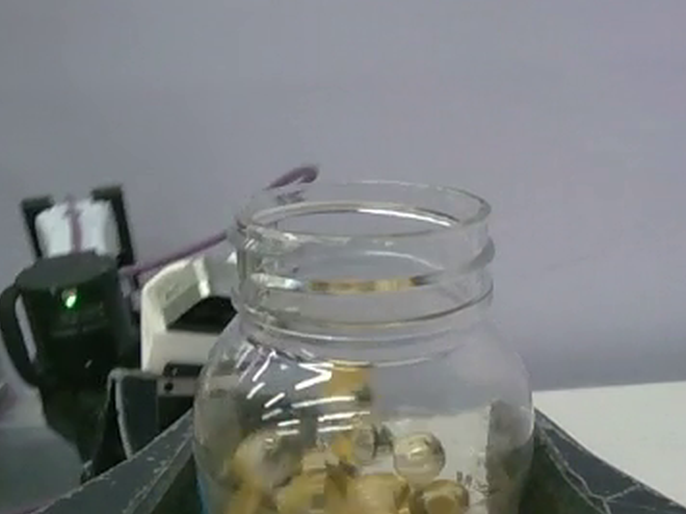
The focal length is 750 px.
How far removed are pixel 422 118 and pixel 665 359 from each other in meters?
0.459

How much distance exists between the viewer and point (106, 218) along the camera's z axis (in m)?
0.679

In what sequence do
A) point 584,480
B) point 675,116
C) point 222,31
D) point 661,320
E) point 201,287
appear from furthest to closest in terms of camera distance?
point 661,320 → point 675,116 → point 222,31 → point 201,287 → point 584,480

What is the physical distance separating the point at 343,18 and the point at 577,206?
336 mm

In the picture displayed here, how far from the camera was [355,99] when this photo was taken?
2.631 feet

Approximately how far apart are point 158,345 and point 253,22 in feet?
1.550

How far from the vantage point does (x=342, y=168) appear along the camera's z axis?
0.835m

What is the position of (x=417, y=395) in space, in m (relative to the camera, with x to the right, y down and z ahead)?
(0.010, 0.018, 0.098)

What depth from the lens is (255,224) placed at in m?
0.101

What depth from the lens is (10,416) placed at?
0.924 metres

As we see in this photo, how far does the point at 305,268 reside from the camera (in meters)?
0.097

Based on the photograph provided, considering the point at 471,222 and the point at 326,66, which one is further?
the point at 326,66

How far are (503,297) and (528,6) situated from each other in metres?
0.332

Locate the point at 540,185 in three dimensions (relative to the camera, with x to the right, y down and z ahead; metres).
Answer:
(0.224, -0.079, 0.850)

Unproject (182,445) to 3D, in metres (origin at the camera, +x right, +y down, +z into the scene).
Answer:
(-0.025, 0.029, 0.115)

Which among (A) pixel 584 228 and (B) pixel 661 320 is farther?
(B) pixel 661 320

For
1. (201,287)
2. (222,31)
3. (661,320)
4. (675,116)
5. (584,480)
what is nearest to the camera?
(584,480)

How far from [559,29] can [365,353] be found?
75.4cm

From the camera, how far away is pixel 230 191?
84.0cm

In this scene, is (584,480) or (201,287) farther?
(201,287)

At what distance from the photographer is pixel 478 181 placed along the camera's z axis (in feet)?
2.779

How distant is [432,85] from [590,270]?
29.9cm

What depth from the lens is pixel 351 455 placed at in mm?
96
